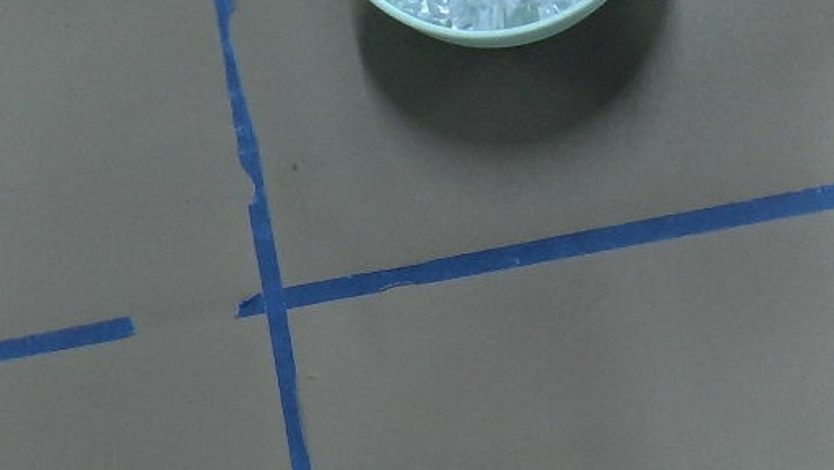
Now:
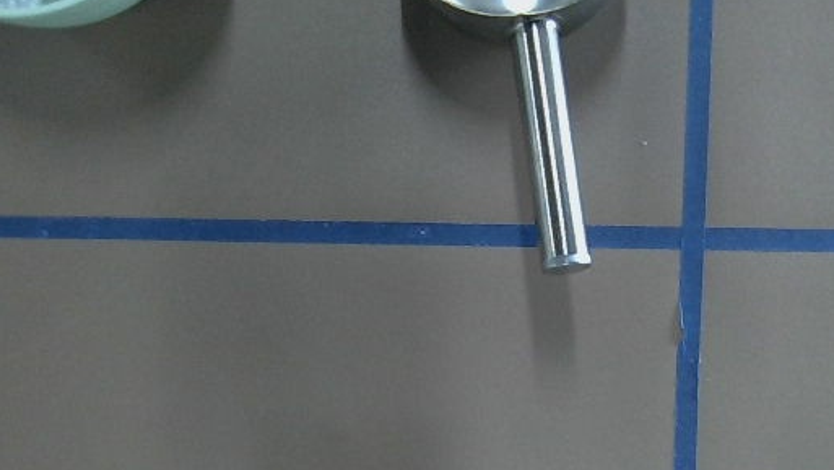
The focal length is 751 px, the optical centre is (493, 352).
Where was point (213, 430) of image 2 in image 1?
[728, 431]
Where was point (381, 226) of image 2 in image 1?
out of view
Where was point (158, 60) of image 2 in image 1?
[604, 60]
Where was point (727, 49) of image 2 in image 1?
out of view
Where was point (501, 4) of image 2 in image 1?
out of view
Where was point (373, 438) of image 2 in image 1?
out of view
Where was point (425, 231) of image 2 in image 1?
out of view
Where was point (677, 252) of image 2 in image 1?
out of view
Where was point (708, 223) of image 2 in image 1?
out of view
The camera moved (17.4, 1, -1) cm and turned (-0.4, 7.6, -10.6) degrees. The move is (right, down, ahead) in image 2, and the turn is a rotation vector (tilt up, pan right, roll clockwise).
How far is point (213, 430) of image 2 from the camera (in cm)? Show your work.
In image 1: (728, 431)
Lens distortion: small
Corrected for the turn = (728, 431) rotated by (0.4, -7.6, 10.6) degrees = (606, 455)
Disparity in x = 606 - 213 = 393 px
Pixels from centre = 606 - 493 = 113 px
Depth = (focal length * move right - pixels from centre * move ahead) / disparity = (751 * 17.4 - 113 * (-1)) / 393 = (13067.4 - (-113)) / 393 = 13180.4 / 393 = 33.5 cm
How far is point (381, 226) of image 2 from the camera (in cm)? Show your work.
In image 1: out of view, so can't triangulate
Depth ~ 33.1 cm
